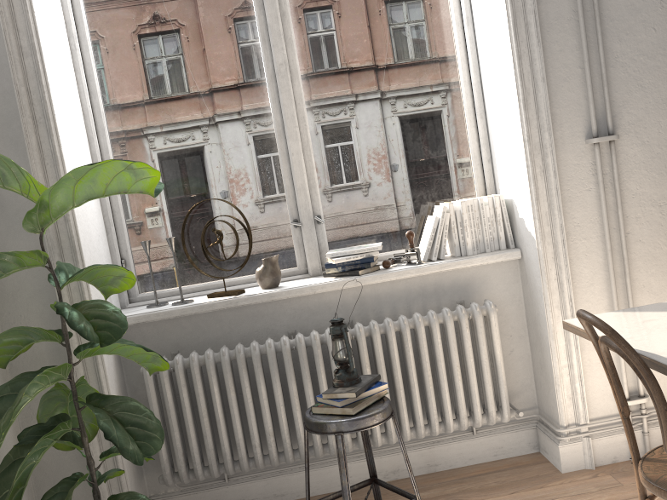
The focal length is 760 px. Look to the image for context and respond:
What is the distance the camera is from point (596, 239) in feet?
10.1

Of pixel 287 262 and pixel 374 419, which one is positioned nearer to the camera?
pixel 374 419

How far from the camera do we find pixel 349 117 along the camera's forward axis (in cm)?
348

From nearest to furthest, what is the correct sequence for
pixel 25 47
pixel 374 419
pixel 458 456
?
1. pixel 374 419
2. pixel 25 47
3. pixel 458 456

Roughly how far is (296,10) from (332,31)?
0.19 m

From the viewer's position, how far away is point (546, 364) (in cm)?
319

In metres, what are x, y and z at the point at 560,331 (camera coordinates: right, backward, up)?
(0.94, -3.10, -0.34)

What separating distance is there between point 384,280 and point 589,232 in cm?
87

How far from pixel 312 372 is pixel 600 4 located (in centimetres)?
194

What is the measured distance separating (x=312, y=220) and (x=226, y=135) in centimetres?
54

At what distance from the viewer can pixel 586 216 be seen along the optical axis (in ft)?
10.1

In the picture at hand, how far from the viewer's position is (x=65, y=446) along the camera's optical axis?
2.71 meters

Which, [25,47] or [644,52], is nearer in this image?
[25,47]

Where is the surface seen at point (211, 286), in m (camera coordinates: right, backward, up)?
(-0.56, -3.47, -0.17)

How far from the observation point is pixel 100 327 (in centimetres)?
232

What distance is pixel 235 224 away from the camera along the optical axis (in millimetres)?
3475

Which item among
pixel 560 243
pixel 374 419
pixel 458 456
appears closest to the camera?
pixel 374 419

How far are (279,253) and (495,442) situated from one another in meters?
1.31

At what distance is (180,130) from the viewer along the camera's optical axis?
11.2 feet

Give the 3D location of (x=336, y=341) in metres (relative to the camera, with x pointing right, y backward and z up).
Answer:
(0.01, -2.82, -0.34)

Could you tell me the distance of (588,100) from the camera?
305cm

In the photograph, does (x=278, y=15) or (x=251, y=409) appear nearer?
(x=251, y=409)

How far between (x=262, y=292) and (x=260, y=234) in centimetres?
38
